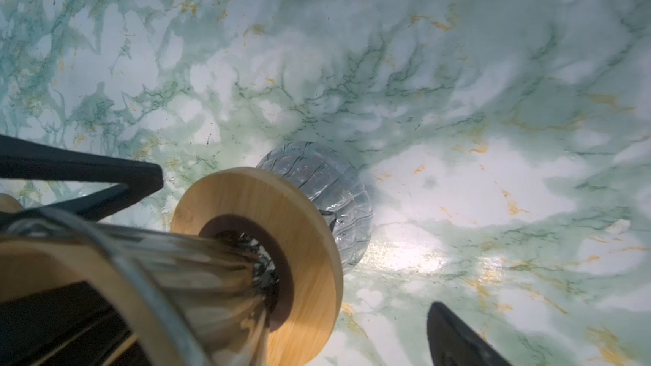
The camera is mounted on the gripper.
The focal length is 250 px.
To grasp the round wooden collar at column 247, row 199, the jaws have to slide left.
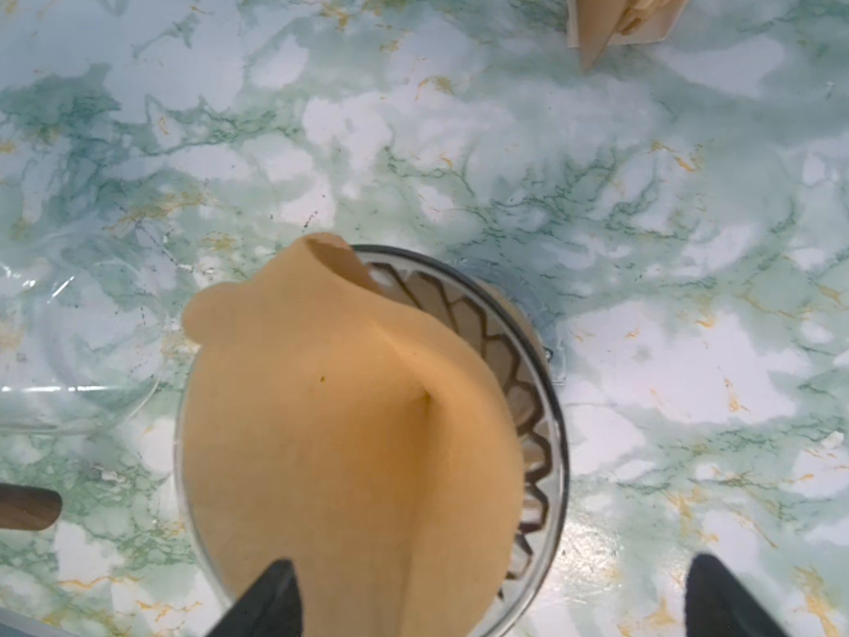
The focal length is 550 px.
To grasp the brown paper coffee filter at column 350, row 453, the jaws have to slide left.
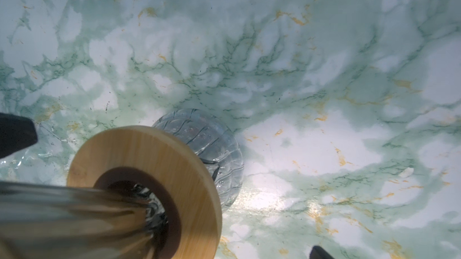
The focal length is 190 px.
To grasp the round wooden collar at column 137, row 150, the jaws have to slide left.
